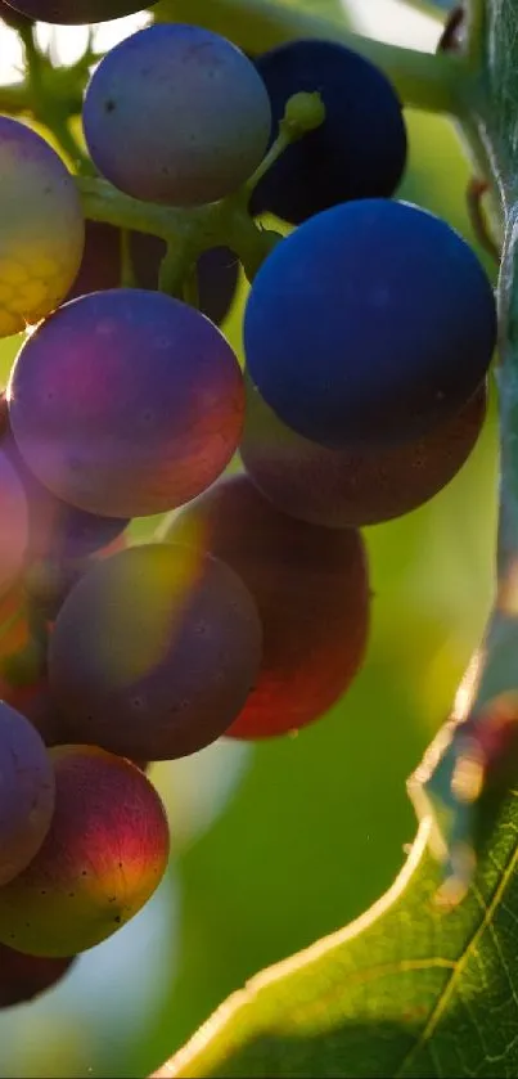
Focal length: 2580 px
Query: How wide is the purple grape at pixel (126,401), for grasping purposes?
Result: 1.4 centimeters
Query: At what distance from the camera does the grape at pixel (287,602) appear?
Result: 17.1 centimeters
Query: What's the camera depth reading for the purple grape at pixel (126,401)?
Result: 14.8 centimeters
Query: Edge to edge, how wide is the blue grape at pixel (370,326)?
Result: 1.4 centimeters
